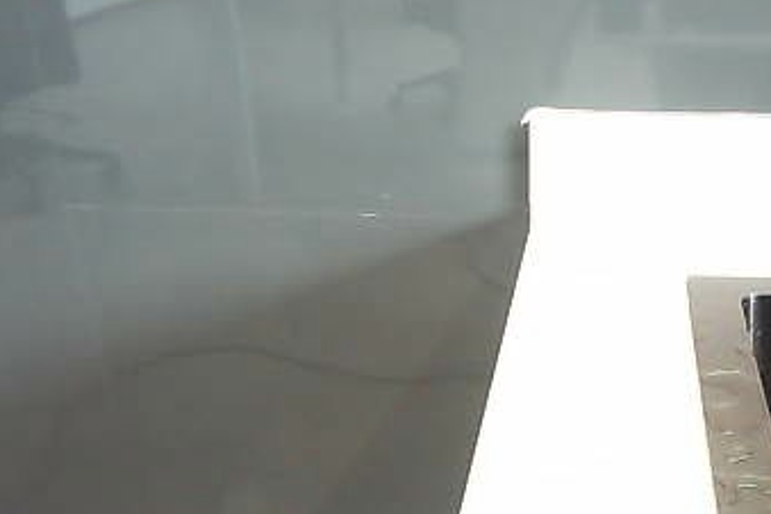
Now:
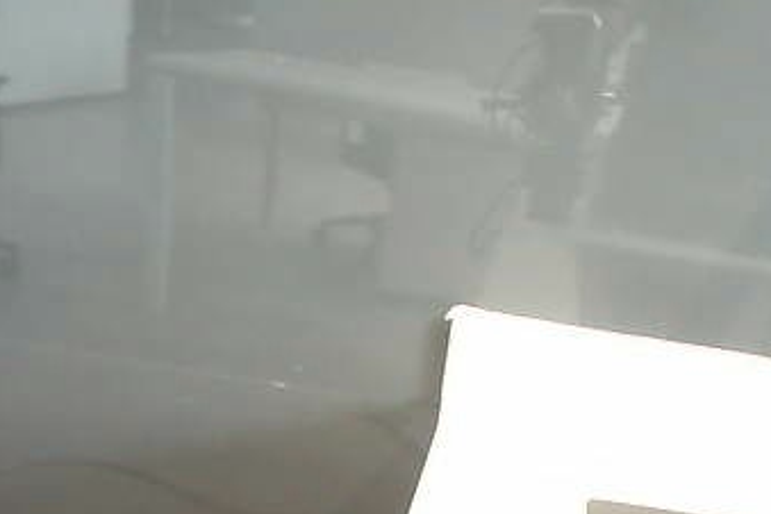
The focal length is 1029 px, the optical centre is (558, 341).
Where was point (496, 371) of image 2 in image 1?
[580, 170]
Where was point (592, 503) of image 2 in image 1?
[692, 280]
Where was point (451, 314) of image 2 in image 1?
[528, 117]
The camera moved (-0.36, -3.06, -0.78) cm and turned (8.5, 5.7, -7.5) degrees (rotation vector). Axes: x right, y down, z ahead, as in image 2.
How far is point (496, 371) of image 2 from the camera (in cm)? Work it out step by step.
Same point in image 1: (580, 170)
Lens distortion: small
With the camera's turn undone = (580, 170) rotated by (-8.5, -5.7, 7.5) degrees = (490, 321)
Shift in y = 321 - 371 = -50 px
Pixels from centre = 321 - 341 = -20 px
Depth = (focal length * move down - pixels from centre * move ahead) / shift = (1029 * (-3.06) - (-20) * (-0.78)) / (-50) = (-3148.74 - 15.6) / (-50) = -3164.34 / (-50) = 63.3 cm
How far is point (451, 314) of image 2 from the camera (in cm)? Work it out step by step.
Same point in image 1: (528, 117)
Lens distortion: small
With the camera's turn undone = (528, 117) rotated by (-8.5, -5.7, 7.5) degrees = (446, 263)
Shift in y = 263 - 314 = -51 px
Pixels from centre = 263 - 341 = -78 px
Depth = (focal length * move down - pixels from centre * move ahead) / shift = (1029 * (-3.06) - (-78) * (-0.78)) / (-51) = (-3148.74 - 60.84) / (-51) = -3209.58 / (-51) = 62.9 cm
